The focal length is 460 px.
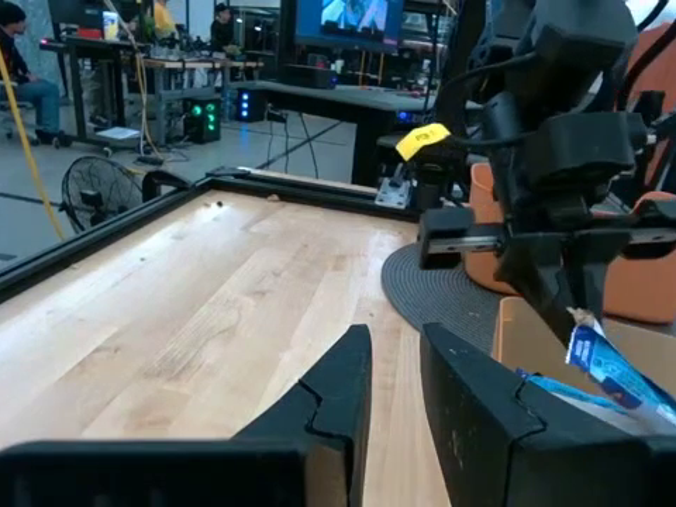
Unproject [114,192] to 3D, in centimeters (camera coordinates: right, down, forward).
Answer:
(-87.6, -24.0, 181.0)

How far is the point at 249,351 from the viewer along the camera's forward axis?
1.229ft

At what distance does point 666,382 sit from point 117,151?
12.975 ft

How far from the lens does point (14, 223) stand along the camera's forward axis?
2491 mm

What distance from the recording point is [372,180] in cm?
115.8

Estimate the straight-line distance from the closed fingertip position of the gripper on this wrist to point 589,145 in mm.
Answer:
206

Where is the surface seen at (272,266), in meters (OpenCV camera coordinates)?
(-0.075, 0.016, 0.526)

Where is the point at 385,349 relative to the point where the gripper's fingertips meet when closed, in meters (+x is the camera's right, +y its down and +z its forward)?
(0.028, 0.064, 0.286)

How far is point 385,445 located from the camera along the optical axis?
29.4 cm

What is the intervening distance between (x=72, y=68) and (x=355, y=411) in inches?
167.21

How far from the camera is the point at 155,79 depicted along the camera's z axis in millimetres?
3619

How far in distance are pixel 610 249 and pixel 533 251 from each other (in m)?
0.05

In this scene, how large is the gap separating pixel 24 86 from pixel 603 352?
14.220 feet

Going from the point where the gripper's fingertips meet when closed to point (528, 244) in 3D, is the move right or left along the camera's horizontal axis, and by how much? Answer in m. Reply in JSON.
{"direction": "right", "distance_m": 0.105}

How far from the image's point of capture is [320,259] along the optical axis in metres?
0.56

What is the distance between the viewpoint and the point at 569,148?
0.825 feet

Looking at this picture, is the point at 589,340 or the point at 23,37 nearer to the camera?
the point at 589,340

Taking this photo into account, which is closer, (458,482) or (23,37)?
(458,482)

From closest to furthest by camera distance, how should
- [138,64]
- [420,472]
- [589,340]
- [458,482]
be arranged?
[458,482]
[589,340]
[420,472]
[138,64]

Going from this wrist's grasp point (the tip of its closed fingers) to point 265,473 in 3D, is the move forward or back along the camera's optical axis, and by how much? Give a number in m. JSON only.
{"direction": "back", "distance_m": 0.073}

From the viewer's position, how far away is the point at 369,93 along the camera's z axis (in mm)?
1276

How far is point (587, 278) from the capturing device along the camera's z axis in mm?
274

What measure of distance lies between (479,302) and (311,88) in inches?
35.79

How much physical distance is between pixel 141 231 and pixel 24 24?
4.00 m

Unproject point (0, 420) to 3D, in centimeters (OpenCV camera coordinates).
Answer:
(-20.9, 10.3, 28.4)

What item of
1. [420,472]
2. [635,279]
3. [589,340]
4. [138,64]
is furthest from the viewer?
[138,64]
